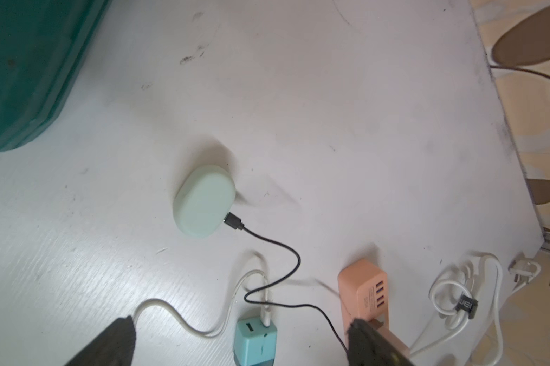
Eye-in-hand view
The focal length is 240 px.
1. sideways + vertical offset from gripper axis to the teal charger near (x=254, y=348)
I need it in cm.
right 1.4 cm and down 14.7 cm
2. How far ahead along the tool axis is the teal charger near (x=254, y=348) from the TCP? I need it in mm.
~85 mm
